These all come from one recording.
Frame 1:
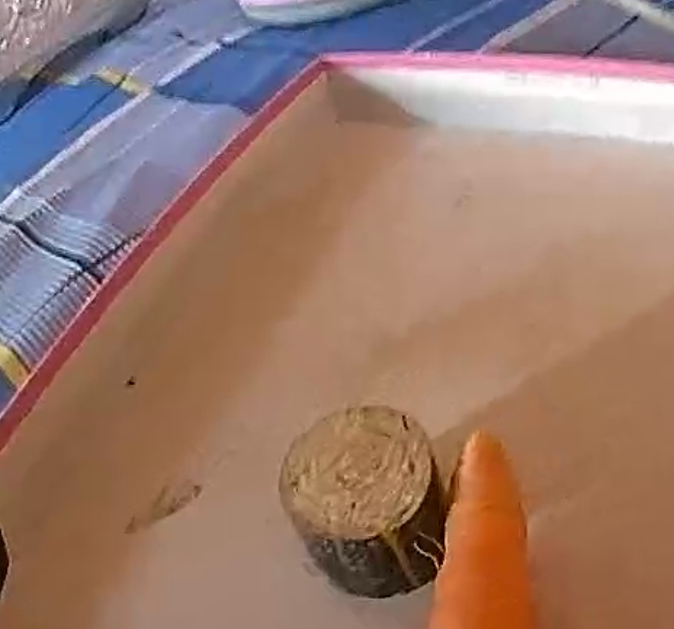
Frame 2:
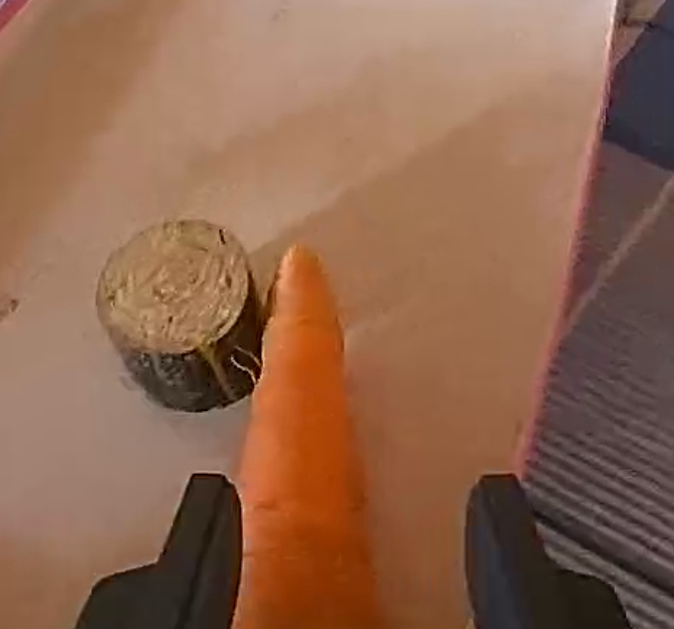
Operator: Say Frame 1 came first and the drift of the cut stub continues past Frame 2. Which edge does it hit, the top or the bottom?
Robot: the top
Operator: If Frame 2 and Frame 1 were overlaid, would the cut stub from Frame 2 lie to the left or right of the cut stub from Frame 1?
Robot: left
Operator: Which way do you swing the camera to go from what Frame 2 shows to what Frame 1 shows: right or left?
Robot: left
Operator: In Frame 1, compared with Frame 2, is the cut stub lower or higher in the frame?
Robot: lower
